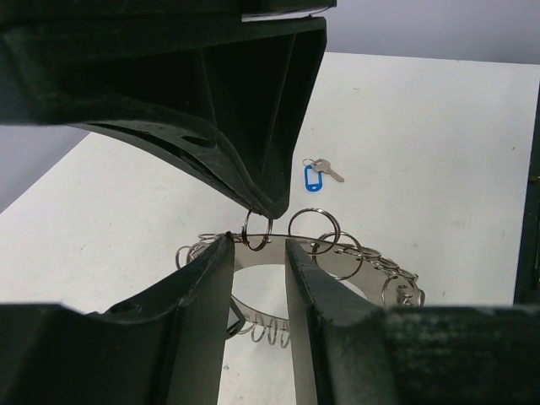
Say the depth of the point at (x=469, y=135). Answer: 44.1cm
Say the depth of the point at (x=222, y=327). Answer: 11.7cm
Say the depth of the point at (x=222, y=107). Answer: 9.7cm
Say the depth of the point at (x=175, y=74). Answer: 6.5cm
Say the depth of the point at (x=299, y=217). Answer: 41.3cm
Say the depth of the point at (x=225, y=205). Answer: 45.1cm
Quick check: how far is the point at (x=222, y=107) from the point at (x=299, y=217)? Answer: 32.3cm
please estimate depth for the point at (x=510, y=218) Answer: 35.7cm
